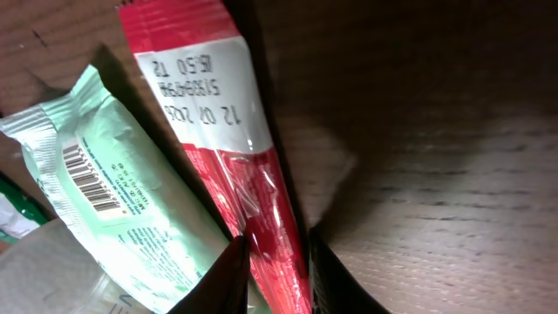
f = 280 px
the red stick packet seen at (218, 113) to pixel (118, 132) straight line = 4 cm
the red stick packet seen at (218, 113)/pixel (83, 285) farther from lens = pixel (83, 285)
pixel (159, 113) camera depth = 8 cm
